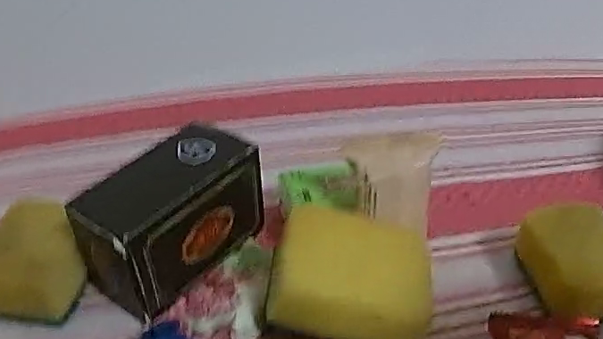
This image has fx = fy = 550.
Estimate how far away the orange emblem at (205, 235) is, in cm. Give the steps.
Real size ≈ 3.4 cm
Edges: (182, 260), (232, 209)
Size in the image = √((232 − 182)² + (260 − 209)²) = 71 px
Depth = focal length × real size ÷ size in the image = 550 × 3.4 ÷ 71 = 26.3 cm
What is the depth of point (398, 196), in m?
0.252
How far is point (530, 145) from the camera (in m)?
0.377
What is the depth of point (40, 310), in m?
0.251
